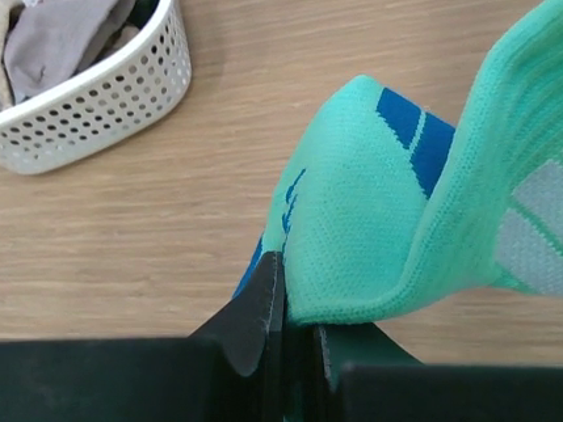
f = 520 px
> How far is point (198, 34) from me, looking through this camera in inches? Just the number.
20.3
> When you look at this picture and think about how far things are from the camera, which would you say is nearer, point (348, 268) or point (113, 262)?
point (348, 268)
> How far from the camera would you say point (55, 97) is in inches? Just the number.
14.8
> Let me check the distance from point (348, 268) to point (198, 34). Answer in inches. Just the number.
18.1
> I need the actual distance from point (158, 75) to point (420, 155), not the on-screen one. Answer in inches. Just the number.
13.0
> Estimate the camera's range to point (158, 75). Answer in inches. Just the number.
16.4
